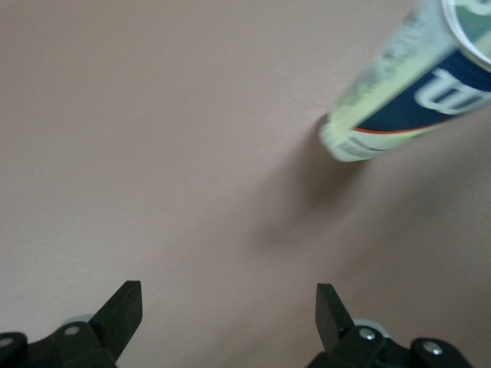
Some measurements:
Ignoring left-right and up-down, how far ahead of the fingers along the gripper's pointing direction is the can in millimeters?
11

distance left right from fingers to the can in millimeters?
111 right

